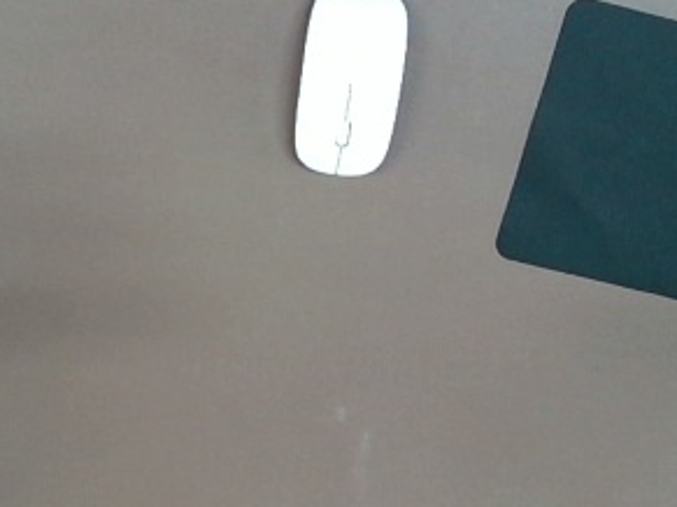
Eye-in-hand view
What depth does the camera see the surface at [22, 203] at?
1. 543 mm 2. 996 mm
1
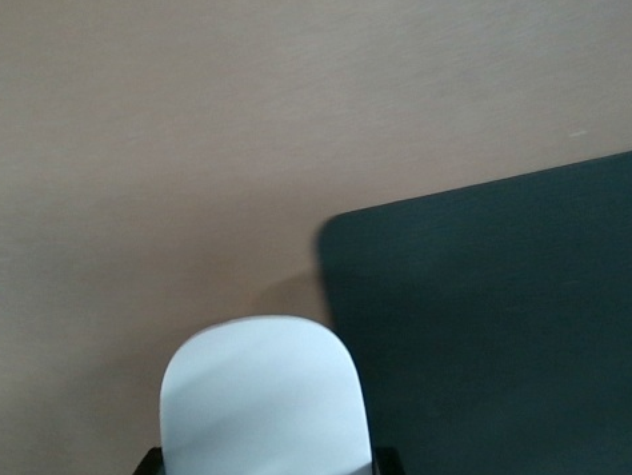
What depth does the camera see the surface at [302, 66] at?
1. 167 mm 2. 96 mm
1
